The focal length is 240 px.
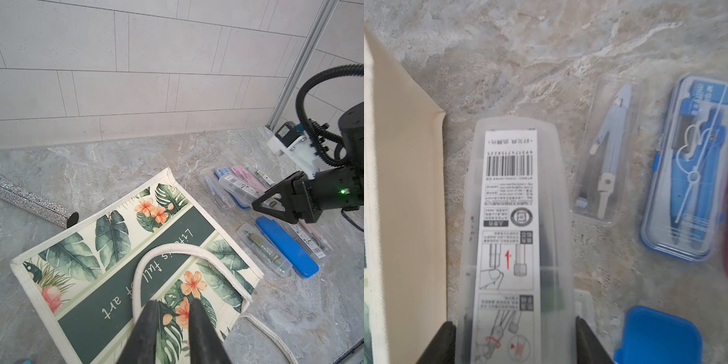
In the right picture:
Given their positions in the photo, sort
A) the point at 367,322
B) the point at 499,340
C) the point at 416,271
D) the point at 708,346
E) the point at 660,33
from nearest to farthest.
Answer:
the point at 499,340 < the point at 367,322 < the point at 416,271 < the point at 708,346 < the point at 660,33

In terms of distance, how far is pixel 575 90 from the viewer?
0.266m

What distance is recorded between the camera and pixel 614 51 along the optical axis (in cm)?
27.9

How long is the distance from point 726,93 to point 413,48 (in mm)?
347

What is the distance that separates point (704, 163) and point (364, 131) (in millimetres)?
261

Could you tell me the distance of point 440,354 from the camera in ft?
0.223

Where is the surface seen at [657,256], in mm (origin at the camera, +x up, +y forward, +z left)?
(-59, 215, -92)

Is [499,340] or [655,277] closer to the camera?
[499,340]

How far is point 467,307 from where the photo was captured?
80mm

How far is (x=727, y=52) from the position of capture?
27.3cm

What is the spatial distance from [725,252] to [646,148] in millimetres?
101

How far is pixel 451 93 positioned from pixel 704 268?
295 mm

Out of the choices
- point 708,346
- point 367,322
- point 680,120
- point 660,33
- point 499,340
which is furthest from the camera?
point 660,33

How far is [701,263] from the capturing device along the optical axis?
8.41 inches

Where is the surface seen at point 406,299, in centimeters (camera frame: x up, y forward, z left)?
(-7.7, 15.3, 9.8)

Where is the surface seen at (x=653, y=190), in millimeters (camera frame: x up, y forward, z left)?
(-7, 221, -89)

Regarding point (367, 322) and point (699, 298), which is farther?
point (699, 298)

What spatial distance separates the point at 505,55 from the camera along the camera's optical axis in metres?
0.284

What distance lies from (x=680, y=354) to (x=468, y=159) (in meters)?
0.234

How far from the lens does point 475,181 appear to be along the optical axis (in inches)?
3.87

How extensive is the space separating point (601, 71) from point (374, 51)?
0.213m

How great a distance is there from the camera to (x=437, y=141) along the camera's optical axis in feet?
0.770

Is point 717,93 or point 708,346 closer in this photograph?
point 708,346
